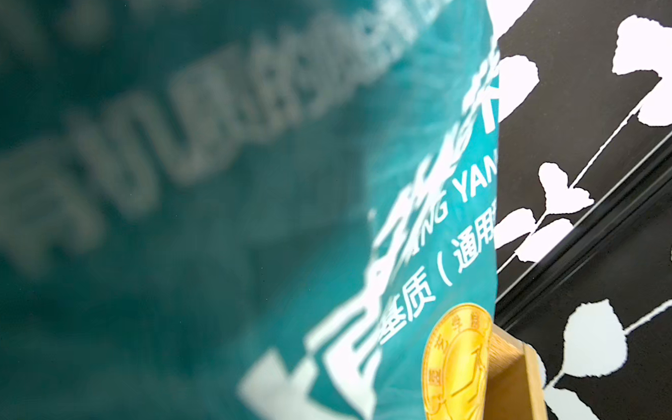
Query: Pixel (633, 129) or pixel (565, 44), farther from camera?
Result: pixel (633, 129)
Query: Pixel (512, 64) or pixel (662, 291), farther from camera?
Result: pixel (662, 291)
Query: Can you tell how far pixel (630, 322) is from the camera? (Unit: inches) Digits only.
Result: 16.3
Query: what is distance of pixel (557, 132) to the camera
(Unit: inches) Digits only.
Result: 15.0
